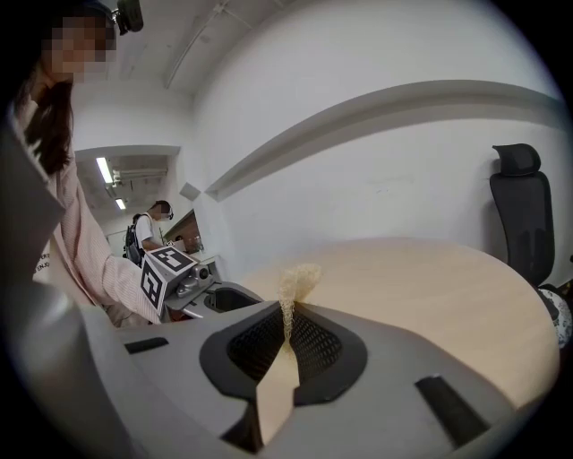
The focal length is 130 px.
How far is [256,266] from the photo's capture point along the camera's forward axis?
128.0cm

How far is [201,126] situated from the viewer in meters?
1.18

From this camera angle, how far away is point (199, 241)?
1.52 meters

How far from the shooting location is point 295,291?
0.349 feet

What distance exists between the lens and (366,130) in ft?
1.85

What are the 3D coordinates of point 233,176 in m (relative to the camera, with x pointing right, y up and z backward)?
(-0.513, 0.522, -1.172)

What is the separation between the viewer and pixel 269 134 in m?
0.75

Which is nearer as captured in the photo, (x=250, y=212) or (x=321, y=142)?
(x=321, y=142)

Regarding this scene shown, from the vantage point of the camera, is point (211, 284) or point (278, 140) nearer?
point (211, 284)

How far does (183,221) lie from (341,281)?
303.8 centimetres

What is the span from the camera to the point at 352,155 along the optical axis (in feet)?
2.12

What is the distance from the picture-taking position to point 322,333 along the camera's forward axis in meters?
0.07

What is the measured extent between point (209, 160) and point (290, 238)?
3.793 ft

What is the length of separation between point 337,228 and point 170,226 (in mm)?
3825

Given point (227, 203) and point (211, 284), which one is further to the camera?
point (227, 203)

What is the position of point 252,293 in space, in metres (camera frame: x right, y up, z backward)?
(-0.061, -0.110, -0.223)

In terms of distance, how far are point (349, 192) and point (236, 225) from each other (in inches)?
42.89

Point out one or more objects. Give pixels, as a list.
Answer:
- sponge (300, 280)
